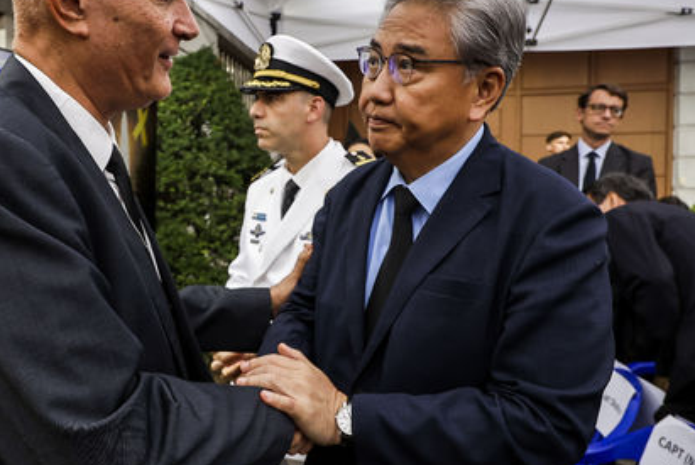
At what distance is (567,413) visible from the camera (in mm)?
1290

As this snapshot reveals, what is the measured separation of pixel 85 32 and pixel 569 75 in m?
9.60

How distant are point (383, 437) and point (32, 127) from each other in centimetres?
80

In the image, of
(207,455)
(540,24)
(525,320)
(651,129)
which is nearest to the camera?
(207,455)

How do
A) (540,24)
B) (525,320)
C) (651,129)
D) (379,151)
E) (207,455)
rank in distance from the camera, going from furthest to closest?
(651,129)
(540,24)
(379,151)
(525,320)
(207,455)

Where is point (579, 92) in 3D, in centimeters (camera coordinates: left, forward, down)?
(-324, 981, -198)

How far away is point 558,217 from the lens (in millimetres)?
1364

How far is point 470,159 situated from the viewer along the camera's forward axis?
59.6 inches

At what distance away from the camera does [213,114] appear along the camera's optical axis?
5981 mm

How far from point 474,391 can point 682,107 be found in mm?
9566

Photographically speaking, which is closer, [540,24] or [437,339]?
[437,339]

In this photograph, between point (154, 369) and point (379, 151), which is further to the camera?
point (379, 151)

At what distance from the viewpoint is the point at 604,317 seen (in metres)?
1.36

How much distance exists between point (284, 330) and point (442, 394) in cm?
49

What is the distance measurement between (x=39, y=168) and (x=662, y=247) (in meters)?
3.38

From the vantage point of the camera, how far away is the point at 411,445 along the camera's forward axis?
1247 millimetres

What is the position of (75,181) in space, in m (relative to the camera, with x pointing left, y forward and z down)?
(0.43, 1.02, -0.08)

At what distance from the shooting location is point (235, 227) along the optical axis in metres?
5.91

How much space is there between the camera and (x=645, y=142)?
9.70 m

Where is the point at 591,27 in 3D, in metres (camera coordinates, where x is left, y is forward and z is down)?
(-2.58, 7.43, -2.18)

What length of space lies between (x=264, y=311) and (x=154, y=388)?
0.98m

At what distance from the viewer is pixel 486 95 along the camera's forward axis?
5.10 ft
